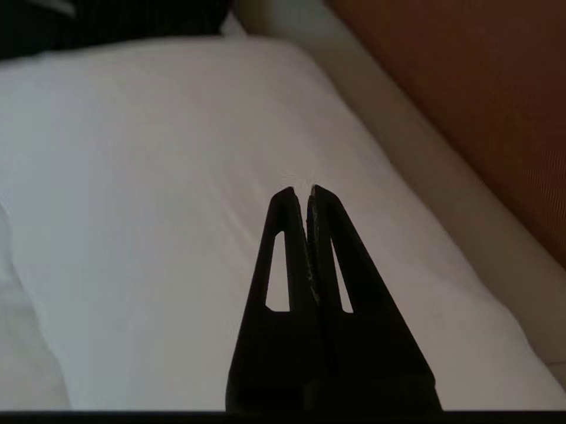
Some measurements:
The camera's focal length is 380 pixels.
closer to camera (the spot at 86,129 vs the spot at 161,65):
the spot at 86,129
the spot at 229,205 depth:
29.0 cm
Distance (the white pillow seen at 165,195, the spot at 363,227):
15.8 cm
distance camera to the spot at 256,159:
31.7 cm
the white pillow seen at 165,195 observed depth:
28.9 cm
point-to-point distance the spot at 256,159–the spot at 86,129:
14.3 cm
the spot at 113,231 distance from lens:
28.0 cm
lens-to-spot at 168,139 distance:
31.3 cm
